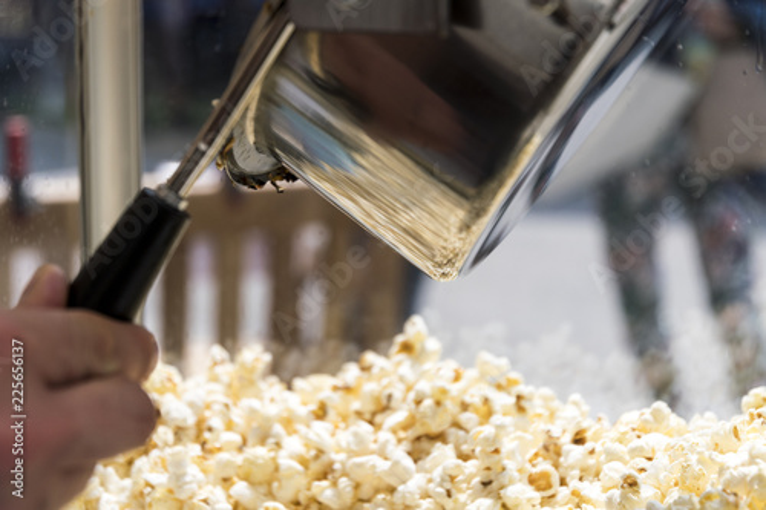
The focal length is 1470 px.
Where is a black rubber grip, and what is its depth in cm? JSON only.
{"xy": [129, 258], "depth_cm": 59.9}
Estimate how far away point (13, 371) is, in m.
0.586
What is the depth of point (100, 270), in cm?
60.3
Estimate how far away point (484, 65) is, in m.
0.560
